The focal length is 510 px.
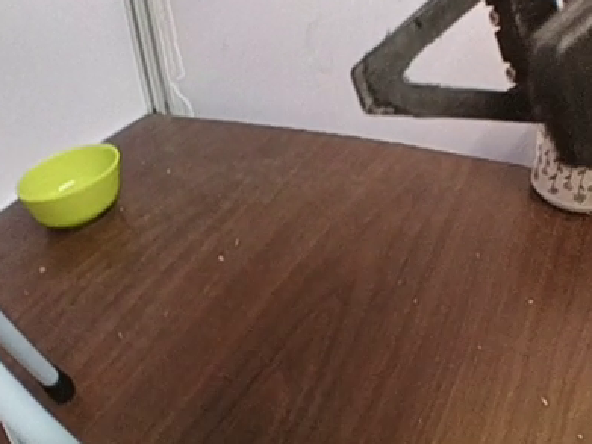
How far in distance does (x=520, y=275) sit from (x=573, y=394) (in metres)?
0.12

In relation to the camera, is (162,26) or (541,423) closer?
(541,423)

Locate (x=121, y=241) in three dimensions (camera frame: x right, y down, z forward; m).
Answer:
(-0.161, 0.017, 0.455)

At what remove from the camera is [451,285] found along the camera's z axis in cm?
36.1

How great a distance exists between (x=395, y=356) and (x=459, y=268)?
0.10 metres

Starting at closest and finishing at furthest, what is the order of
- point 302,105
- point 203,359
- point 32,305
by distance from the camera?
1. point 203,359
2. point 32,305
3. point 302,105

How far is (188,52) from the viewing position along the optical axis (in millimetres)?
722

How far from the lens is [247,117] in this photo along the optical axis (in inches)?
28.90

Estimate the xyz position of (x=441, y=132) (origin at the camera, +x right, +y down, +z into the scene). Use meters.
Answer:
(0.172, -0.107, 0.584)

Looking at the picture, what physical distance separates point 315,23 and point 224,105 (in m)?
0.20

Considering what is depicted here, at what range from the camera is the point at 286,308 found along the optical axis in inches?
14.20

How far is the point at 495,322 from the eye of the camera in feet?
1.07

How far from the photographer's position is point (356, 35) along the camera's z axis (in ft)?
1.93

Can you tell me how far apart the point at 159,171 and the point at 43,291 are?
0.21 m

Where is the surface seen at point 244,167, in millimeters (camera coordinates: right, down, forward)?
(-55, -59, 547)

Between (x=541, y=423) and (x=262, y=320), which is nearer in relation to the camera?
(x=541, y=423)

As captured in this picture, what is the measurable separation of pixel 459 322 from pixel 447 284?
0.129ft

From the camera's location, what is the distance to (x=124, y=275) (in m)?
0.41

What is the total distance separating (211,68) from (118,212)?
0.31 meters

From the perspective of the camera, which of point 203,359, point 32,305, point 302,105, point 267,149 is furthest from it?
point 302,105

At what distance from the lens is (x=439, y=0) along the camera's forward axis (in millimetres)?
140

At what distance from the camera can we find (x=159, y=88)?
2.491 ft

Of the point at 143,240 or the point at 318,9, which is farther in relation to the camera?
the point at 318,9
